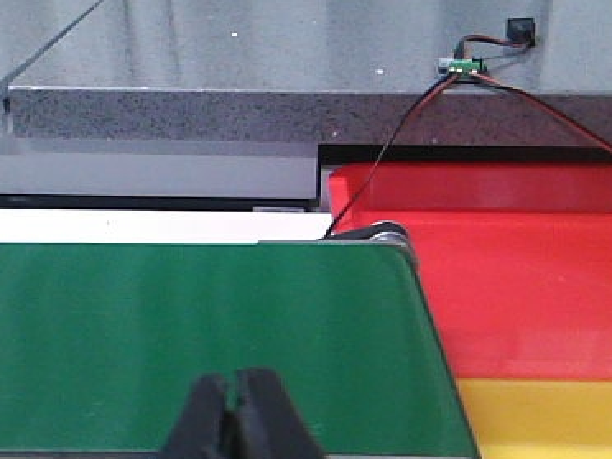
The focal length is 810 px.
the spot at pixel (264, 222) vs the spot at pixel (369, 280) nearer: the spot at pixel (369, 280)
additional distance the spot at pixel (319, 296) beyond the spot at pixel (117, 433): 83 millimeters
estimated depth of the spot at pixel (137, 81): 564 millimeters
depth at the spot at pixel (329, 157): 584 millimeters
